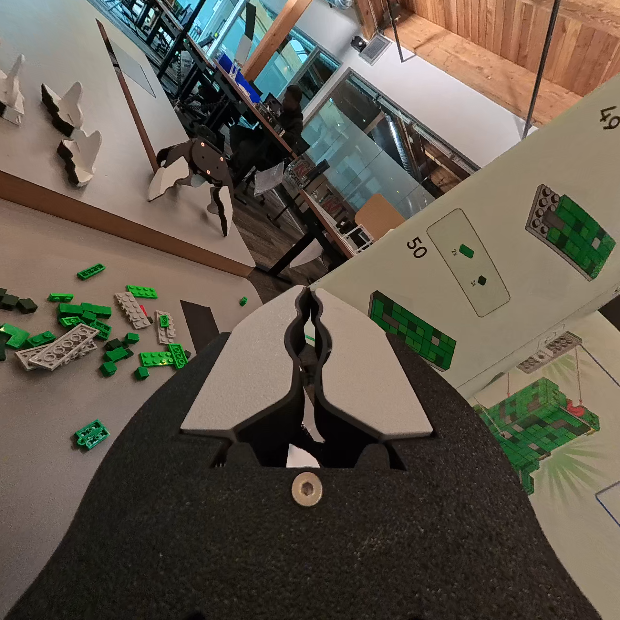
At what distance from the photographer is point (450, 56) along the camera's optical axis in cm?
362.2

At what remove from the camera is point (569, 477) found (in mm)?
181

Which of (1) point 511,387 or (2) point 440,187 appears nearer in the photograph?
(1) point 511,387

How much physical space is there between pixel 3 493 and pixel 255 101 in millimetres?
3852

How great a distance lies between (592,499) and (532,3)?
148.51 inches

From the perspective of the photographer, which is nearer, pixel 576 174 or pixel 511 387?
pixel 576 174

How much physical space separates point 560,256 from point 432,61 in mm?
5364

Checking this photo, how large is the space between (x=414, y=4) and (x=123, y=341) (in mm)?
6117

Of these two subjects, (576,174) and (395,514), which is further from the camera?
(576,174)

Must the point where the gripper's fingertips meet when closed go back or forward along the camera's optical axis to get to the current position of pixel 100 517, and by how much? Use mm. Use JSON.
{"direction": "back", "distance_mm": 95}

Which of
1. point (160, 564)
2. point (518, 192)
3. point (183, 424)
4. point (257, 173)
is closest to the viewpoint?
point (160, 564)

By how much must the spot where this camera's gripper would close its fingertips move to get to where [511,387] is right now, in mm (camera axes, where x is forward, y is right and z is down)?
(62, 159, 70)

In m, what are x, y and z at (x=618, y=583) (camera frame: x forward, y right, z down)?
(0.161, 0.191, 0.170)

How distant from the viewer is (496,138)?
3.265 m

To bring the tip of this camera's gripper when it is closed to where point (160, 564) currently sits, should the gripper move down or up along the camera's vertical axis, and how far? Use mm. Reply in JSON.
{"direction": "down", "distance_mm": 49}

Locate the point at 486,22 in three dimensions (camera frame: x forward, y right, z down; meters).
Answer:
(3.123, 2.115, -3.449)

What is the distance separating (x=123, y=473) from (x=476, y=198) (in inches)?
6.17

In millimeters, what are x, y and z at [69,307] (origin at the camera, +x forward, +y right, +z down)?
(238, -221, -2)

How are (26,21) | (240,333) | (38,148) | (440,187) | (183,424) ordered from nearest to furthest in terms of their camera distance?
1. (183,424)
2. (240,333)
3. (38,148)
4. (26,21)
5. (440,187)

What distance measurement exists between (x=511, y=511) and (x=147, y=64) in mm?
1460

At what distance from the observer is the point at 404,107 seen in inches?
157.02

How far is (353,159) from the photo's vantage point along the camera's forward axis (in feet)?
14.670

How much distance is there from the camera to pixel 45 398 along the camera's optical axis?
19.3 cm

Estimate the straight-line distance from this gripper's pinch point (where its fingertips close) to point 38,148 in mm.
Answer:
395

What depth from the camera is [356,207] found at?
14.348 feet

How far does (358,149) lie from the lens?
4.438 m

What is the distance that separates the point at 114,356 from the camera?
9.48 inches
